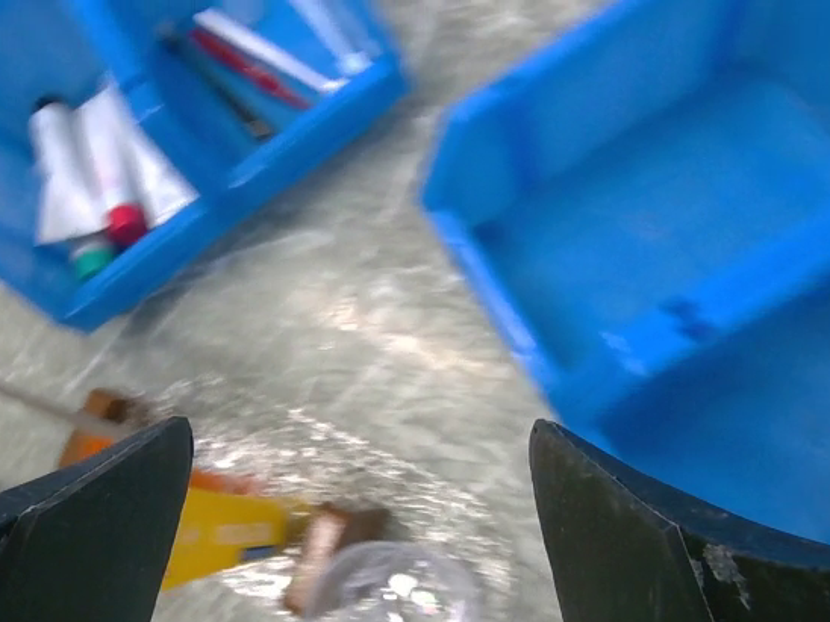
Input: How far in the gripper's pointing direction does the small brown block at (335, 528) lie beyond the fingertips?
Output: Around 0.047 m
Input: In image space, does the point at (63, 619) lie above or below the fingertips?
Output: Below
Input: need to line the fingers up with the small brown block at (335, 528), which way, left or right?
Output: Left
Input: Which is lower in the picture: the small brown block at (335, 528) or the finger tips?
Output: The small brown block at (335, 528)
